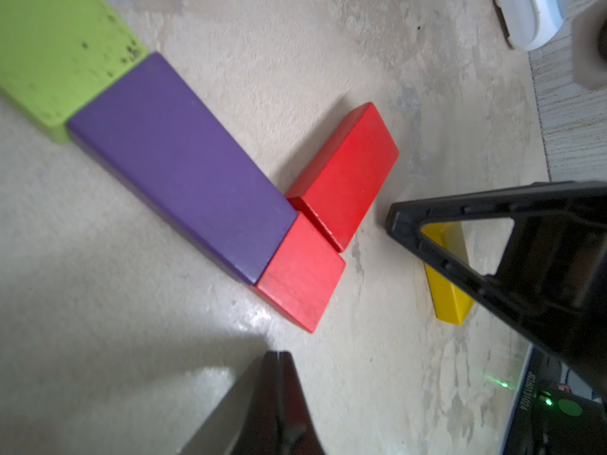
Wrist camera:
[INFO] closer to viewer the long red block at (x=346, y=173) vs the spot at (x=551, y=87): The long red block at (x=346, y=173)
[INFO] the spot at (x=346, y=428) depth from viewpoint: 5 inches
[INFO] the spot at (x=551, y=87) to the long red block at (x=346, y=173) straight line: 19 inches
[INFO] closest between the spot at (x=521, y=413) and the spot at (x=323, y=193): The spot at (x=323, y=193)
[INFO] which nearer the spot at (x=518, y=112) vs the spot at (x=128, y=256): The spot at (x=128, y=256)
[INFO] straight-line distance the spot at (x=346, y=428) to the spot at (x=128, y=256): 5 inches
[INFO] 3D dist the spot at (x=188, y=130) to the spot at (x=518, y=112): 15 inches
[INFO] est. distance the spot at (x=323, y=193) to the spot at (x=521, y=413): 13 inches
